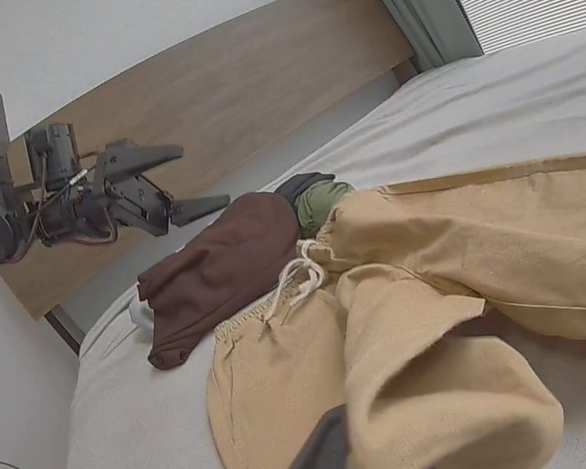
need distance pixel (473, 73) to pixel (83, 109)
Give it in millimeters. -> 1048 millimetres
need distance pixel (110, 34) to pixel (460, 172)
Give it in millimeters. -> 1023 millimetres
need distance pixel (240, 332) to pixel (37, 304)
Give it in millimeters. -> 722 millimetres
Between pixel (37, 304) and pixel (460, 172), which is further from where the shot was taken? -> Pixel (37, 304)
Estimate how far from the lens pixel (496, 24) is. Give it in millimeters. -> 1053 millimetres
Tell me the distance from the viewpoint to pixel (240, 332). Give it in millimeters. -> 422 millimetres
From where this photo was taken, how far away is pixel (83, 109) in millimeters? -> 898 millimetres
Pixel (473, 73) — depth in millimeters? -> 891 millimetres
